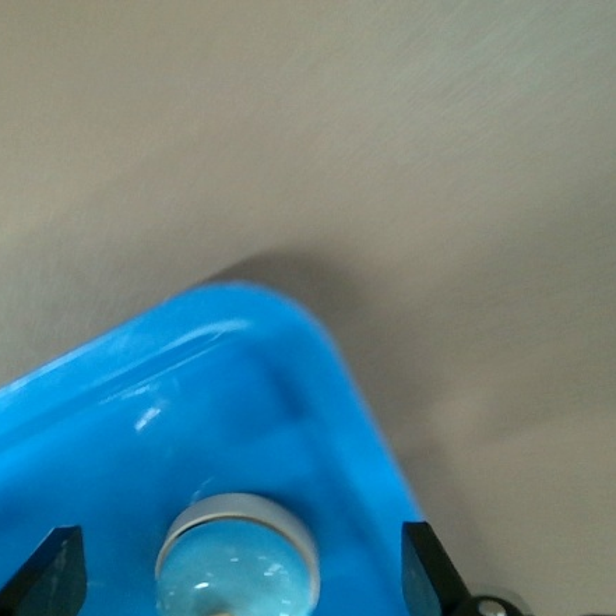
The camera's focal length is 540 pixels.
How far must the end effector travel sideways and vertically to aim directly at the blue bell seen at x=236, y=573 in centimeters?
Jog 0.3 centimetres to the left and 2.4 centimetres down.

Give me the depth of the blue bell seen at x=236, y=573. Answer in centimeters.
I'd estimate 18.5 centimetres.

